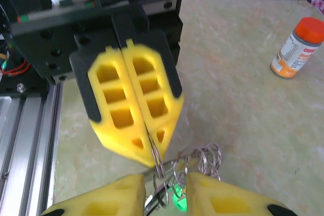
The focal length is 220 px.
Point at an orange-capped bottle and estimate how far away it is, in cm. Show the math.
Position in the image: (298, 47)
Opposite edges: (287, 37), (310, 56)
Apparent span = √((310 − 287)² + (56 − 37)²) = 30 px
Physical span ≈ 5.2 cm
Distance = focal length × physical span / apparent span = 220 × 5.2 / 30 = 38.1 cm
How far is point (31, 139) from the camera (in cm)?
29.9
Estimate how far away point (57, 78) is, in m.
0.149
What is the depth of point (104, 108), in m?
0.108
